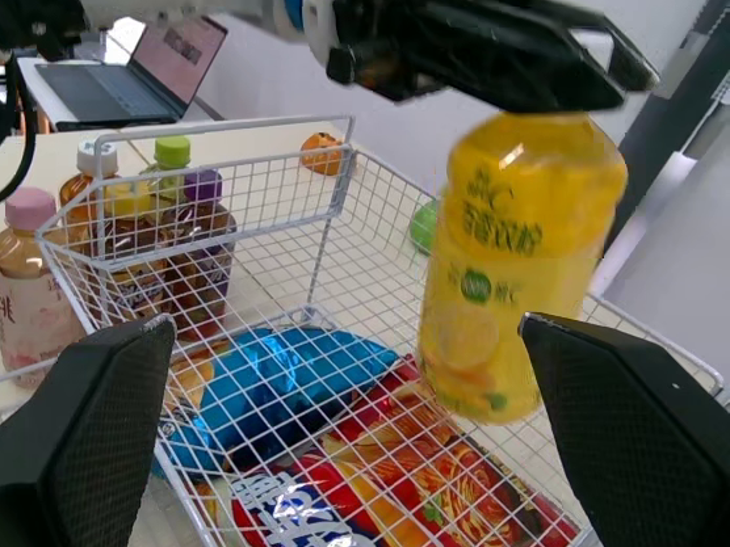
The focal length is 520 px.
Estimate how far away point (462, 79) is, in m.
0.171
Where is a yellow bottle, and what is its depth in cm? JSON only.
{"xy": [538, 181], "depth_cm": 16.8}
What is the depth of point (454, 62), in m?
0.168
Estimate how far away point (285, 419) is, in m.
0.346
